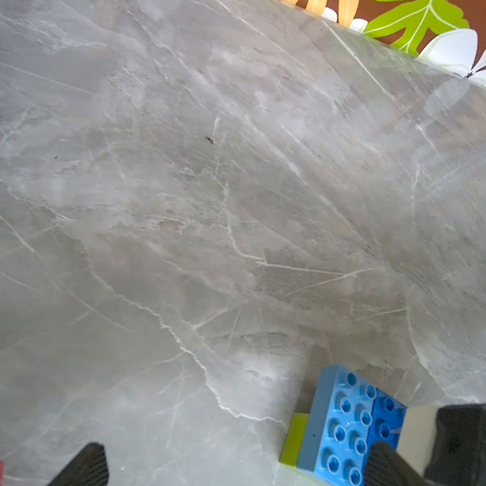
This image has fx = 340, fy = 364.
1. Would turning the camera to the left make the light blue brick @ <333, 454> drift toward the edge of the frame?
yes
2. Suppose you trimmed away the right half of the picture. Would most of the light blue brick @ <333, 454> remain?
no
